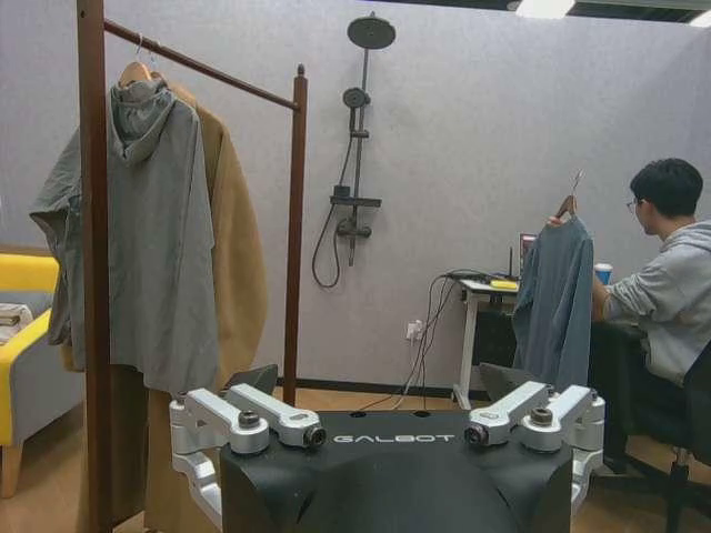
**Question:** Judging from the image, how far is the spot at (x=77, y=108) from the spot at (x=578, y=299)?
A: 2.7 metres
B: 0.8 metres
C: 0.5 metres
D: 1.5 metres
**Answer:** A

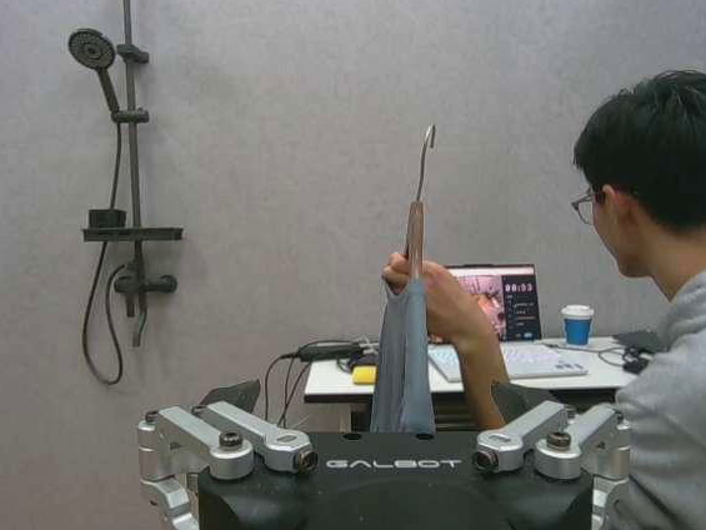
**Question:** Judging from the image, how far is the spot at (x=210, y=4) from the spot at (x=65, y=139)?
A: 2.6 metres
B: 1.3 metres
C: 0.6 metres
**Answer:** C

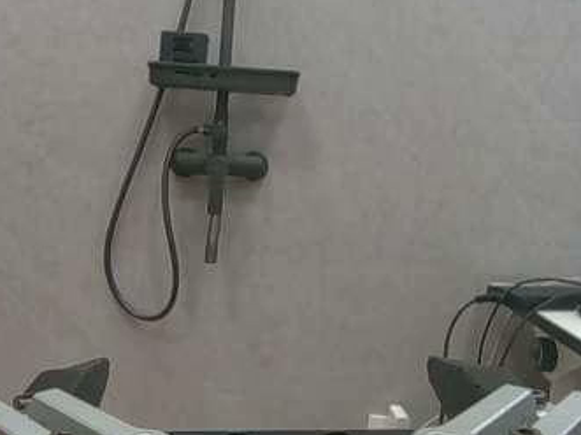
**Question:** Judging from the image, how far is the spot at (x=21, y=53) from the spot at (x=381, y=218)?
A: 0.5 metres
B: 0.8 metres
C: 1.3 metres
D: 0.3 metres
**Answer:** B

